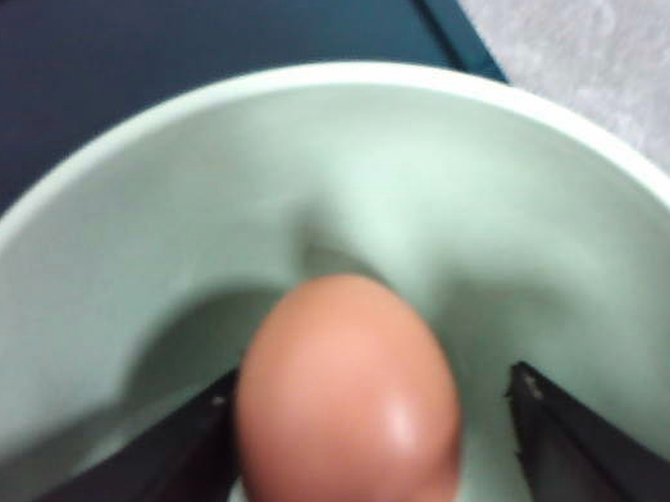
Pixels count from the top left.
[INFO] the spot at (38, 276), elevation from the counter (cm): 5
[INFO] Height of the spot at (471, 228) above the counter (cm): 3
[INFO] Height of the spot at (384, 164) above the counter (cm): 4
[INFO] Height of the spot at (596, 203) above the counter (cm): 5
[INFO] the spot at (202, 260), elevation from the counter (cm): 3
